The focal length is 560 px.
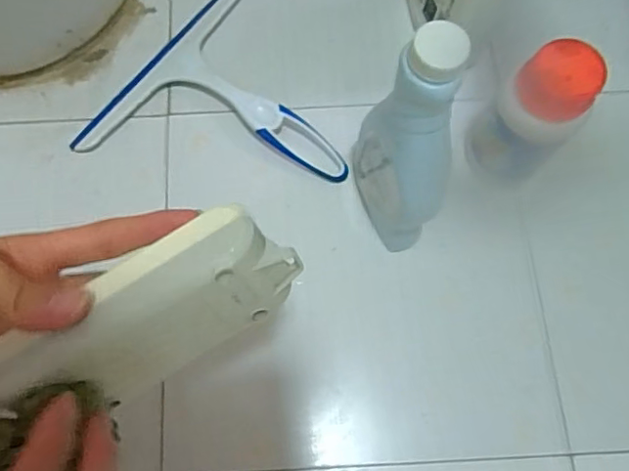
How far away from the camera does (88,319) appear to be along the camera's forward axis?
9.11 inches

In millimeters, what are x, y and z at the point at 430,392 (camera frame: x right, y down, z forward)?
(89, 120, 431)

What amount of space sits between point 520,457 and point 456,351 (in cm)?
8.8

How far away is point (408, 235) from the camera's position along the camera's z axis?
435 millimetres

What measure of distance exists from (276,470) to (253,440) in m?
0.027

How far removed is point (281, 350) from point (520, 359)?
0.184 m

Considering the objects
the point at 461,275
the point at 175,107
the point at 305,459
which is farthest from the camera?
the point at 175,107

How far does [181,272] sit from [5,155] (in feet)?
1.124

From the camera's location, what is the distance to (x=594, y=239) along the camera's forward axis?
0.476m

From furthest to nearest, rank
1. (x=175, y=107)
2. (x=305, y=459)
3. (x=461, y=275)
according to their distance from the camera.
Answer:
(x=175, y=107) > (x=461, y=275) > (x=305, y=459)

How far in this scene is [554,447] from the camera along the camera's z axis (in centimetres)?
42.1

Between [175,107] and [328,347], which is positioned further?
[175,107]

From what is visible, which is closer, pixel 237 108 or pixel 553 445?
pixel 553 445

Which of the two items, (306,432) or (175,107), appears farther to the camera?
(175,107)

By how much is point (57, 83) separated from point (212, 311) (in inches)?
14.68

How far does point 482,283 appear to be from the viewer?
452mm

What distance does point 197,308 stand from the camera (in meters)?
0.238

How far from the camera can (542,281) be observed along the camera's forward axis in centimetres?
45.7

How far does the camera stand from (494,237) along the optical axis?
0.469 m

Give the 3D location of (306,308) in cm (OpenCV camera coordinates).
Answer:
(-0.6, 5.8, 44.1)

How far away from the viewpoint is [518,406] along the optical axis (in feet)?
1.402

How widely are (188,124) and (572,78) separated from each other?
31.2cm

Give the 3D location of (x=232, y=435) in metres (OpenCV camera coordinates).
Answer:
(-0.062, 0.150, 0.416)
